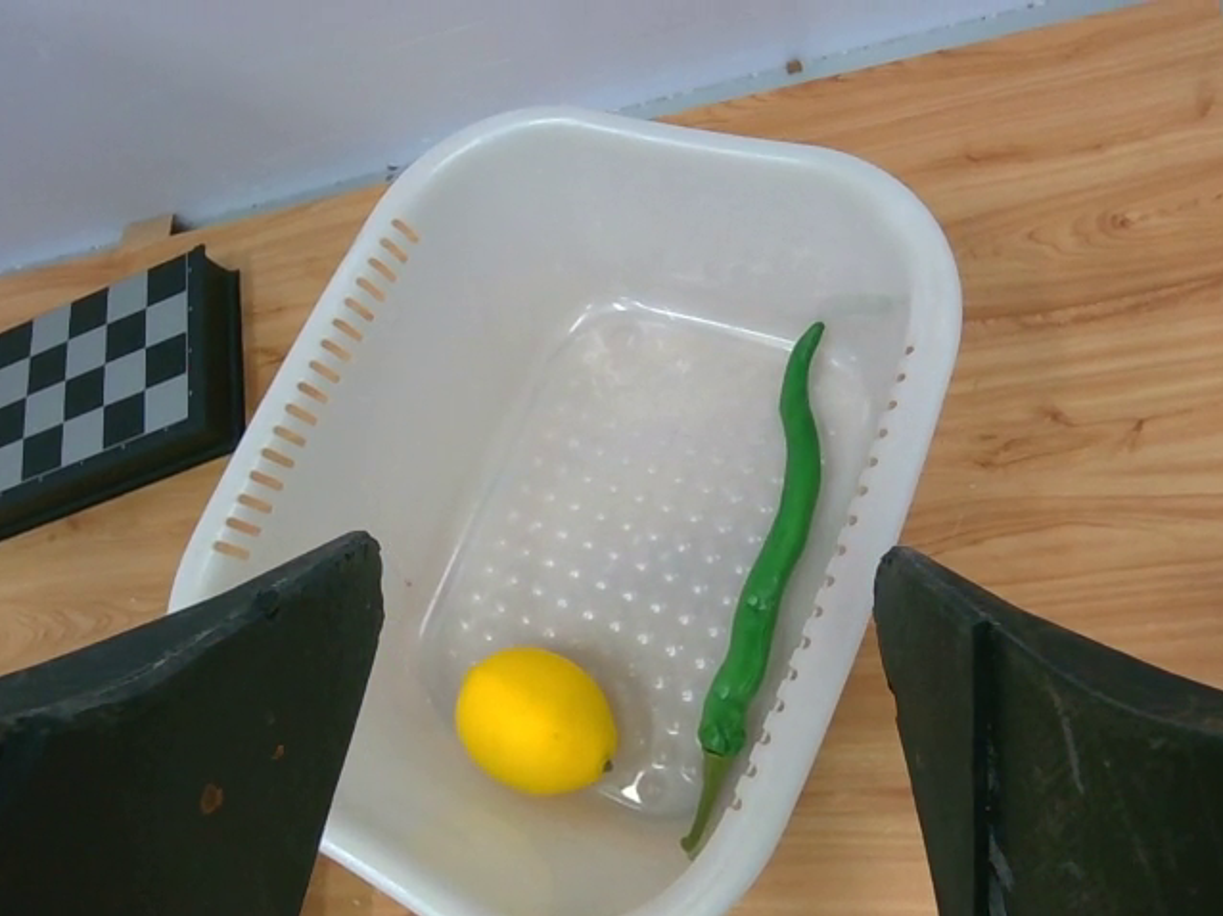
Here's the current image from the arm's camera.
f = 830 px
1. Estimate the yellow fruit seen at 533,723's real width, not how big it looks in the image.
8.2 centimetres
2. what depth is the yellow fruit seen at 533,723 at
39.1 centimetres
